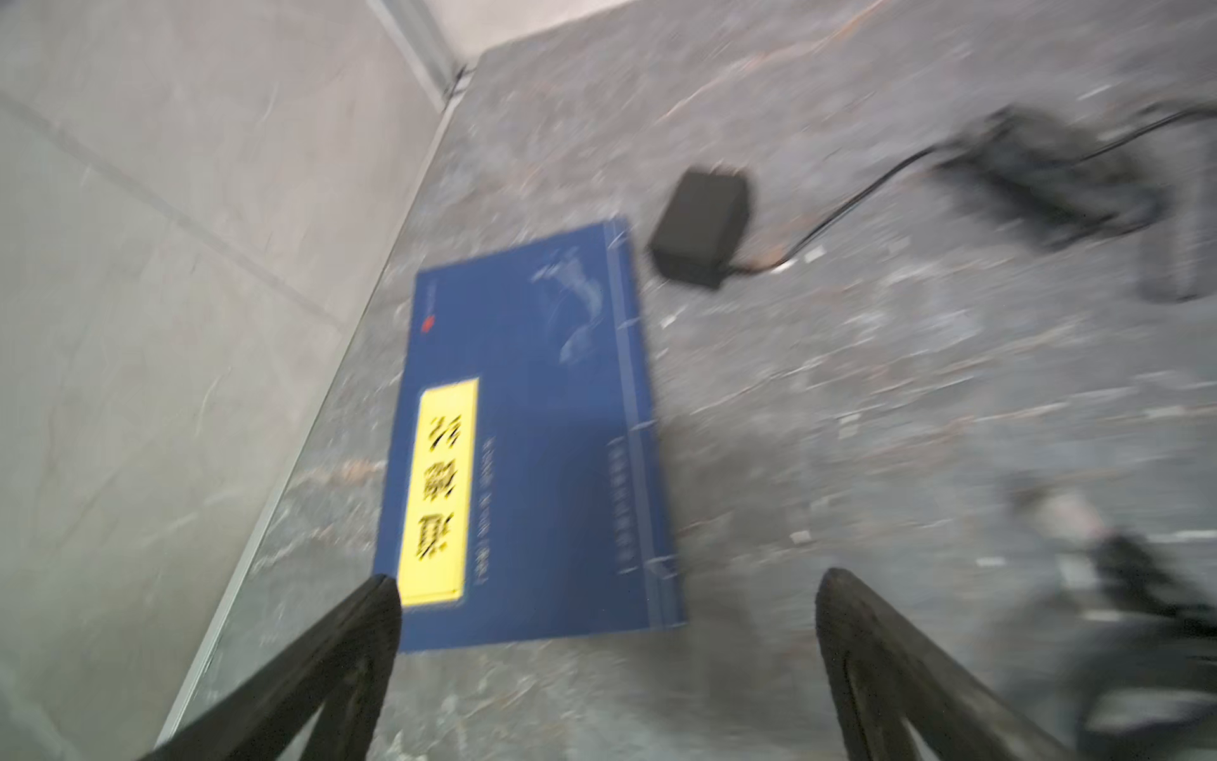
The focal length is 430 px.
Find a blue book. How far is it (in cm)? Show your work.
Location: (527, 448)
Opposite edges: (481, 256), (536, 639)
Size in pixels = √((536 - 481)² + (639 - 256)²) = 387 px
Physical size ≈ 18.5 cm
Distance = focal length · physical size / size in pixels = 430 · 18.5 / 387 = 20.6 cm
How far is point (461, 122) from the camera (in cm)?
36.9
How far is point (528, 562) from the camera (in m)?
0.168
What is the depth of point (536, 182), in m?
0.295
